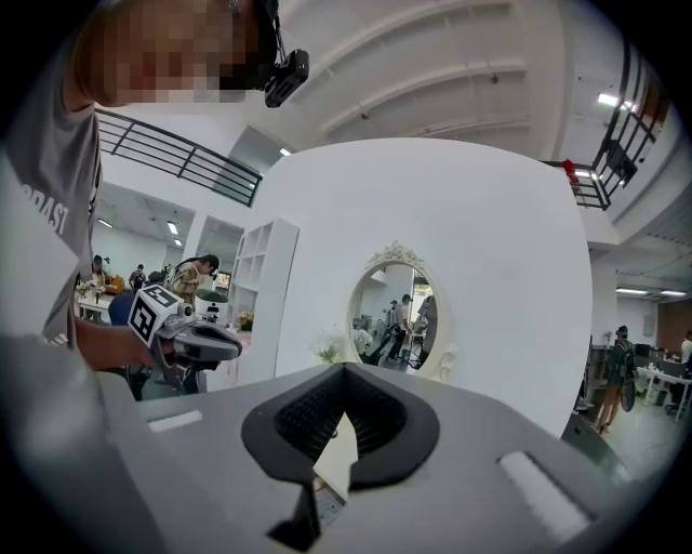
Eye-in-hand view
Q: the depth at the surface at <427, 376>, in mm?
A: About 580 mm
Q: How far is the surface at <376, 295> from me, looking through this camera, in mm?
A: About 841 mm
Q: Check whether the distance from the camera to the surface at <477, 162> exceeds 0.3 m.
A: Yes
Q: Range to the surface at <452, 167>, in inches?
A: About 27.6 in
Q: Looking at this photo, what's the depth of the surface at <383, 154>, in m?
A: About 1.019 m
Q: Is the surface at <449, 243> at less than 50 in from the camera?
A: Yes
